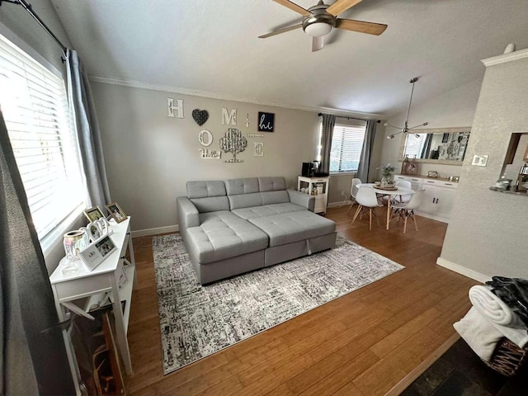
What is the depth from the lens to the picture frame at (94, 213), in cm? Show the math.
Opposite edges: (86, 217), (101, 210)
Actual size across the view ≈ 13.8 cm
Size in pixels = √((101 - 86)² + (217 - 210)²) = 17 px
Focal length ≈ 210 px
Distance from the camera = focal length · actual size / size in pixels = 210 · 13.8 / 17 = 170.5 cm
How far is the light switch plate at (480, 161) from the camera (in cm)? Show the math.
Opposite edges: (472, 160), (487, 160)
Actual size across the view ≈ 17.5 cm
Size in pixels = 487 - 472 = 15 px
Distance from the camera = focal length · actual size / size in pixels = 210 · 17.5 / 15 = 245.0 cm
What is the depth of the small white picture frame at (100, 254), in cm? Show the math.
Opposite edges: (84, 263), (112, 240)
Actual size across the view ≈ 21.9 cm
Size in pixels = √((112 - 84)² + (263 - 240)²) = 36 px
Distance from the camera = focal length · actual size / size in pixels = 210 · 21.9 / 36 = 127.8 cm
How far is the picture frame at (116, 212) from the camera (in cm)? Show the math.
Opposite edges: (110, 203), (122, 221)
Actual size across the view ≈ 20.6 cm
Size in pixels = √((122 - 110)² + (221 - 203)²) = 22 px
Distance from the camera = focal length · actual size / size in pixels = 210 · 20.6 / 22 = 196.6 cm
